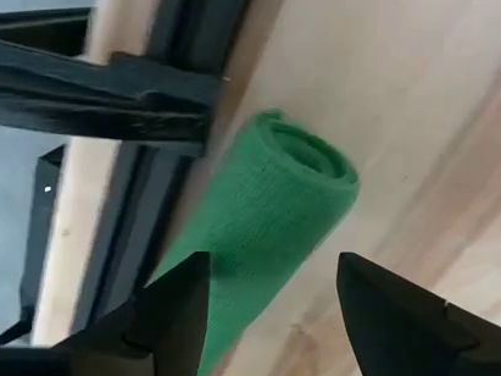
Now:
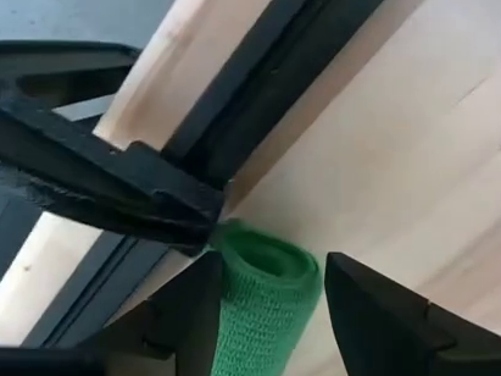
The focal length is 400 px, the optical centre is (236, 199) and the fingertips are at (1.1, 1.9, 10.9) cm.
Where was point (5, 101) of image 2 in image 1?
out of view
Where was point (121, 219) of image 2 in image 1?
[117, 123]
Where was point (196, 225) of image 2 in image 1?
[196, 115]
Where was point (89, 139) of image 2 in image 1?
[70, 63]
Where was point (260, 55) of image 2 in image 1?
out of view
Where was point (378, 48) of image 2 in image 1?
out of view
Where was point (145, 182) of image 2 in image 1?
[132, 88]
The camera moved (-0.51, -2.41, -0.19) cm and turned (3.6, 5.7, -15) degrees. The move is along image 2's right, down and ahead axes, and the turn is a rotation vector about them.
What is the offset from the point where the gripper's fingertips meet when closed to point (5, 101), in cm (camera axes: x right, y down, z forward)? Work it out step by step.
Match in image 1: out of view, so can't triangulate
Depth by eye ≈ 10.1 cm
Right of the camera = (x − centre x) × depth ÷ focal length = (5 − 236) × 10.1 ÷ 400 = -5.8 cm
Down from the camera = (y − centre y) × depth ÷ focal length = (101 − 199) × 10.1 ÷ 400 = -2.5 cm
Offset = (right, down, depth) − fingertips = (-5.8, -2.5, 10.1) − (1.1, 1.9, 10.9) = (-6.9, -4.4, -0.8) cm
Would closing now pinch that exact spot? no
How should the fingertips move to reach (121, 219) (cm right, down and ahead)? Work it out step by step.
Match in image 1: (117, 123)
Lens distortion: small
With the camera's turn undone = (117, 123) rotated by (-3.6, -5.7, 15) degrees = (96, 113)
Shift in y = 113 − 219 = -106 px
Pixels from centre = 113 − 199 = -86 px
Depth = (focal length × move down − pixels from centre × move ahead) ÷ shift = (400 × (-2.41) − (-86) × (-0.19)) ÷ (-106) = (-964 − 16.34) ÷ (-106) = -980.34 ÷ (-106) = 9.2 cm
Right of the camera = (x − centre x) × depth ÷ focal length = (121 − 236) × 9.2 ÷ 400 = -2.6 cm
Down from the camera = (y − centre y) × depth ÷ focal length = (219 − 199) × 9.2 ÷ 400 = 0.5 cm
Offset = (right, down, depth) − fingertips = (-2.6, 0.5, 9.2) − (1.1, 1.9, 10.9) = (-3.7, -1.4, -1.7) cm
Would closing now pinch that exact spot? no
